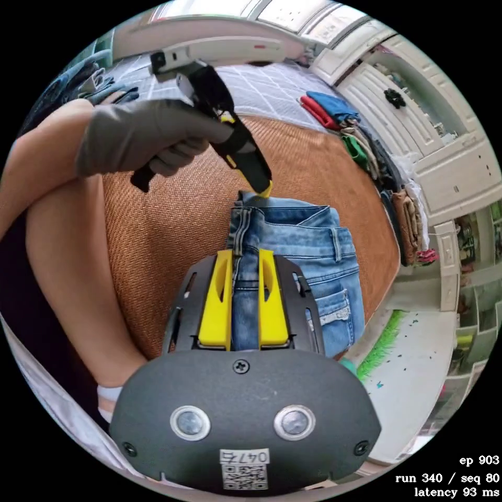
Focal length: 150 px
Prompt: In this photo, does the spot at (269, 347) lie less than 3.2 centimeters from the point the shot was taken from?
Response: no

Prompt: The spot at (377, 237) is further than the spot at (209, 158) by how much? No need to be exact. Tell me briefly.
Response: 17 centimeters, approximately.

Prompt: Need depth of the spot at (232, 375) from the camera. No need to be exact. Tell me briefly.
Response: Approximately 4 centimeters.

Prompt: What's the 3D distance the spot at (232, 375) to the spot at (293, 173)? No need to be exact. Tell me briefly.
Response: ~33 centimeters

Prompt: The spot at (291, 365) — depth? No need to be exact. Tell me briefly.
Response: Close to 4 centimeters.

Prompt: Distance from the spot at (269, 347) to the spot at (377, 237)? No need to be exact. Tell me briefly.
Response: Close to 52 centimeters.

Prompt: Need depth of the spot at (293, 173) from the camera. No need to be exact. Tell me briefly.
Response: About 28 centimeters.

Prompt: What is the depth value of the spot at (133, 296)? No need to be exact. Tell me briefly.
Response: I'd say 14 centimeters.

